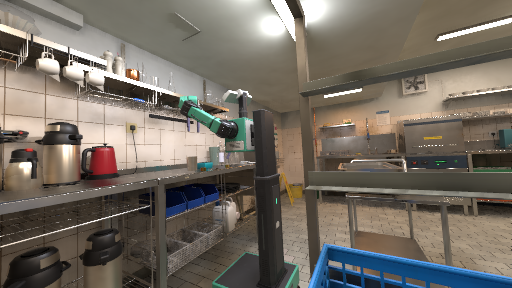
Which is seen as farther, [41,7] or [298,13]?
[41,7]

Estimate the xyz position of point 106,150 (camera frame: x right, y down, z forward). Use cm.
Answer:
(-101.0, 4.4, 124.2)

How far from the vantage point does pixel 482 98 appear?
3.011 meters

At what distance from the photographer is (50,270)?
762mm

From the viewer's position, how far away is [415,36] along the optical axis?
7.936 feet

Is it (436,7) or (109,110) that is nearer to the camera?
(109,110)

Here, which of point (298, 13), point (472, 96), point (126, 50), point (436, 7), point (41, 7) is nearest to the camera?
point (298, 13)

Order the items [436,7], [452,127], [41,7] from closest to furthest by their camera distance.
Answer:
1. [41,7]
2. [436,7]
3. [452,127]

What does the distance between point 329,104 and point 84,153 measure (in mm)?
4120

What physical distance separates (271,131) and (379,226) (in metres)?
2.224

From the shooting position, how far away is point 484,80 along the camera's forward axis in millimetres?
3005

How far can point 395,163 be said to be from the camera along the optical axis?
11.453 feet

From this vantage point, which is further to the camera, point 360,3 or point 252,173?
point 252,173

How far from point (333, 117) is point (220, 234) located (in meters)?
3.523

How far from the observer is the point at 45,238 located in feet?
3.620

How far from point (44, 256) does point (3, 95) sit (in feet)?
3.039

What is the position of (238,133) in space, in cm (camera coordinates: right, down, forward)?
(-10.8, -6.5, 114.0)

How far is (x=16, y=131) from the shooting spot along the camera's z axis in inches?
37.91

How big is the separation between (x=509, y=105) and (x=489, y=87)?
1.232 feet

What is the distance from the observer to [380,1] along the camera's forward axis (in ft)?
4.196

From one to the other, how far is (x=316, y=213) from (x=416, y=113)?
415.3 centimetres

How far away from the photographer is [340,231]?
228.5 cm

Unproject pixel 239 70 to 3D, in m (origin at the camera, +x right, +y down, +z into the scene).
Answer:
(-0.199, -0.888, 2.222)
